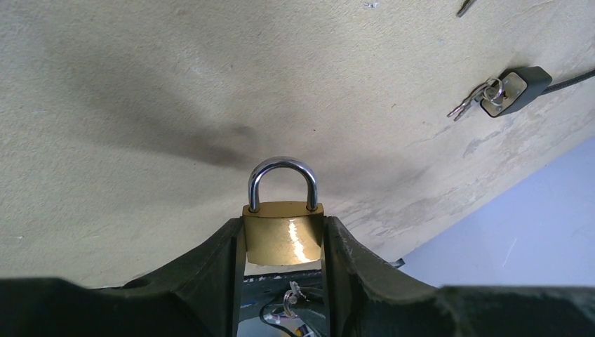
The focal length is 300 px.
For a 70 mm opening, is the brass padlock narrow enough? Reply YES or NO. YES.
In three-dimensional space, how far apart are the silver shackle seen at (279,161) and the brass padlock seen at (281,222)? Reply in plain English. Roughly 29 mm.
